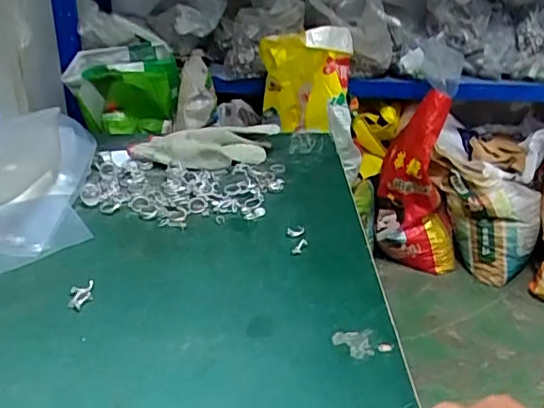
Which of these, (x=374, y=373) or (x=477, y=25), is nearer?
(x=374, y=373)

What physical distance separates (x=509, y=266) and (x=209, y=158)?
4.585 ft

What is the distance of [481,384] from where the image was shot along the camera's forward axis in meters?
1.470

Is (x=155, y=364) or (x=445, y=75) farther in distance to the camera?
(x=445, y=75)

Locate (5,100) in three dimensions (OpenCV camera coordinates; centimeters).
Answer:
(-37.5, -14.6, 77.1)

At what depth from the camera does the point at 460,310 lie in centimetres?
166.6

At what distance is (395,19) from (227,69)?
0.586 meters

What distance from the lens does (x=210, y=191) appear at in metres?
0.671

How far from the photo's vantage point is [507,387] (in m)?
1.481

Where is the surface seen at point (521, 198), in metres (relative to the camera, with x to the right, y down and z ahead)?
(0.812, -0.019, 1.783)

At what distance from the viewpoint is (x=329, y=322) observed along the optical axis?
46.1 centimetres

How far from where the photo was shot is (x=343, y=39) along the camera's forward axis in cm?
163.9

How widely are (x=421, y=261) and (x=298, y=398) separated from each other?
1.573 metres

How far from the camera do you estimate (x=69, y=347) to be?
0.433 m

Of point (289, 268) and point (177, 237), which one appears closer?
point (289, 268)

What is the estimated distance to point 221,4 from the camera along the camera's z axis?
1841 millimetres

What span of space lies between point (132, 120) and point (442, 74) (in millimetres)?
1006

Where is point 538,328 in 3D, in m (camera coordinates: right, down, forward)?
(0.793, 0.371, 1.630)

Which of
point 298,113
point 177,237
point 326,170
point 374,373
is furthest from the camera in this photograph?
point 298,113

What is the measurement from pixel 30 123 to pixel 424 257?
1.499 meters

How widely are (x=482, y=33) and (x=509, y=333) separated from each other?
3.252 feet

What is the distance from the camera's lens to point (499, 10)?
1.912m

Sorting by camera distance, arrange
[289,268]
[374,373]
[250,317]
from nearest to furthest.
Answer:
[374,373]
[250,317]
[289,268]
